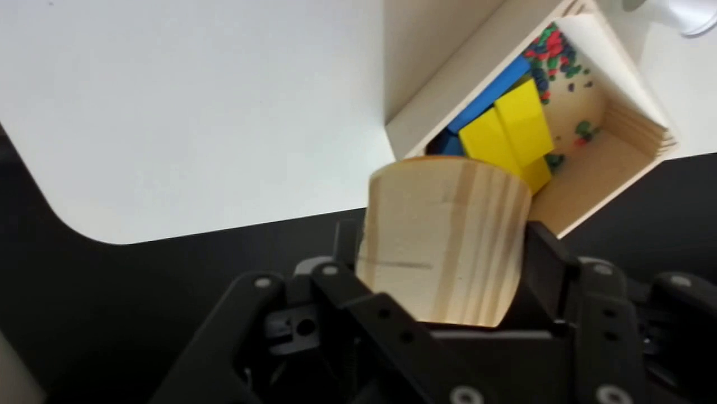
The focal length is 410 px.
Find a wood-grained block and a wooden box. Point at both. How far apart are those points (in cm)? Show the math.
Wood-grained block: at (442, 240), depth ≈ 16.1 cm
Wooden box: at (573, 110), depth ≈ 30.4 cm
Difference across the image ≈ 15.1 cm
Depth difference = 30.4 − 16.1 = 14.3 cm
Distance = √(difference across the image² + depth difference²) = √(15.1² + 14.3²) = 20.8 cm
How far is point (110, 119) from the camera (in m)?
0.28
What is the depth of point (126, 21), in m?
0.25
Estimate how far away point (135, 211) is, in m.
0.32
